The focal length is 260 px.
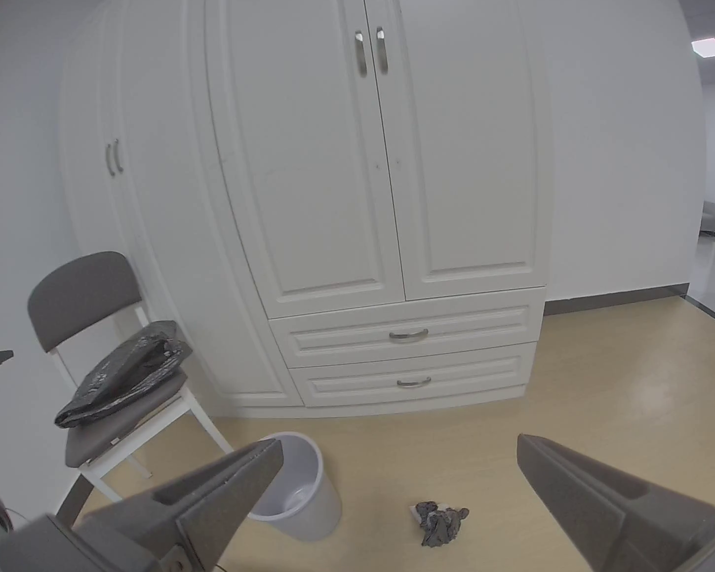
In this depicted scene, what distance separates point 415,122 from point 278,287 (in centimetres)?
52.5

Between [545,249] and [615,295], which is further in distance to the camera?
[615,295]

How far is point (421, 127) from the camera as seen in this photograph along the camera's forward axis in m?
0.50

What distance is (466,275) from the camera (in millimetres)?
613

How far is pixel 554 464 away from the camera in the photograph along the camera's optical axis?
5.2 centimetres

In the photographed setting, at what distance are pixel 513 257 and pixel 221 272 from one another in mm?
785

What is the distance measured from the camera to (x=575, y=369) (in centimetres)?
79.2

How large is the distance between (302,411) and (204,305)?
0.51 m

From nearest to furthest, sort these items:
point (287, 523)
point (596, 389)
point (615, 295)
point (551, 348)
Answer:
point (287, 523) < point (596, 389) < point (551, 348) < point (615, 295)

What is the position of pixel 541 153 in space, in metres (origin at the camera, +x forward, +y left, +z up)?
(0.471, -0.415, 0.325)

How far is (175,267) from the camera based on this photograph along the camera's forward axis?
707 millimetres

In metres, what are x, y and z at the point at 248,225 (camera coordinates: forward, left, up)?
(0.634, 0.278, 0.155)

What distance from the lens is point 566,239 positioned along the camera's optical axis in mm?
1028

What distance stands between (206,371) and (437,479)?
87.9cm

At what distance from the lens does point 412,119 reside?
500 mm

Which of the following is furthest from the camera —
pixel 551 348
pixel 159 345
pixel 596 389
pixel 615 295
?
pixel 615 295

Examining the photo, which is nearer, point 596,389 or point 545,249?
point 545,249

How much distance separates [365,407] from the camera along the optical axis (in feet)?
2.76

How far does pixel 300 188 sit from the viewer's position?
587 mm

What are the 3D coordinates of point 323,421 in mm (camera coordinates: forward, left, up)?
(876, 139, -501)

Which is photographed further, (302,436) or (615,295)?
(615,295)

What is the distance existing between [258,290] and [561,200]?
1.34 metres

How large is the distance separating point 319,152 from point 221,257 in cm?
37.9
